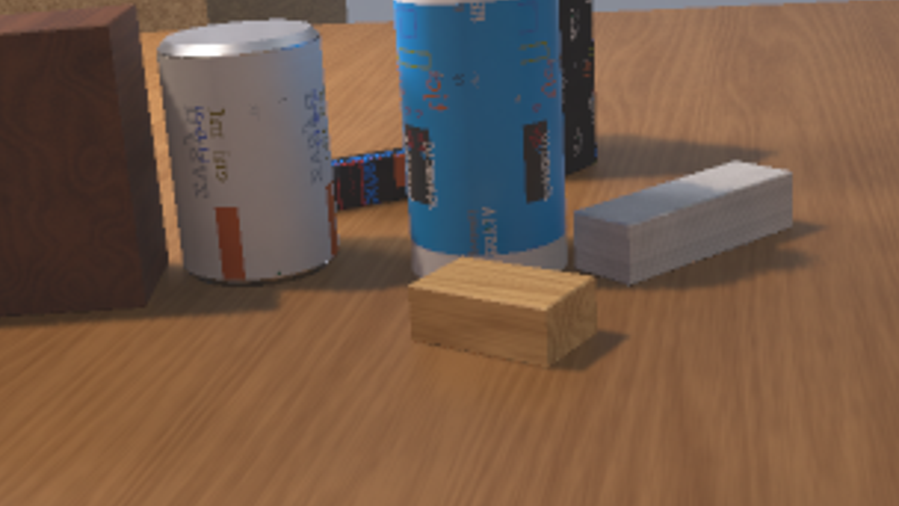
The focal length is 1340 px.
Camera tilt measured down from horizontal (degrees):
18
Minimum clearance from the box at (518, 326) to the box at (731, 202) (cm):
5
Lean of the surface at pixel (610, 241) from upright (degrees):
0
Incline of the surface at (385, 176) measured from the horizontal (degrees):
89
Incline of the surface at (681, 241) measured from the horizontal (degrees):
90
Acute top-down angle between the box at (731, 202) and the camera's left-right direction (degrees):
39
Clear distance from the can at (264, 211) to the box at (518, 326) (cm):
8
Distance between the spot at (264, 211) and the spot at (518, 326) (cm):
15
